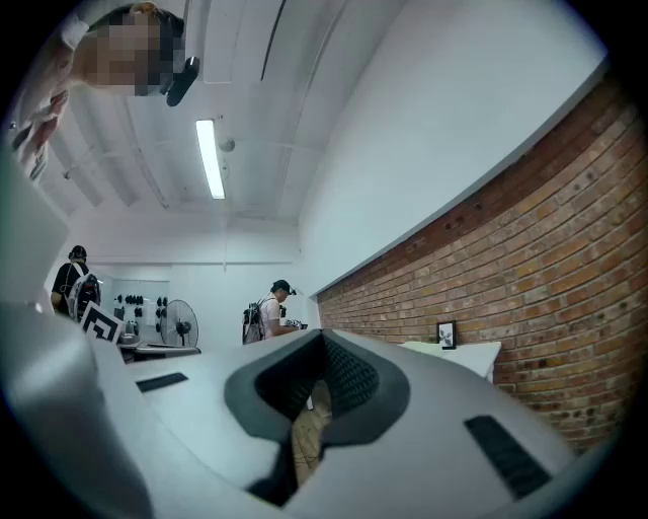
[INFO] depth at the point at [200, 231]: 253.0 centimeters
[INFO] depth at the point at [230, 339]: 210.4 centimeters
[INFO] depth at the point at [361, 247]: 122.2 centimeters
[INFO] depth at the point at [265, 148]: 184.0 centimeters
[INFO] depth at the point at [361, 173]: 118.4 centimeters
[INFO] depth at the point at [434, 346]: 60.8 centimeters
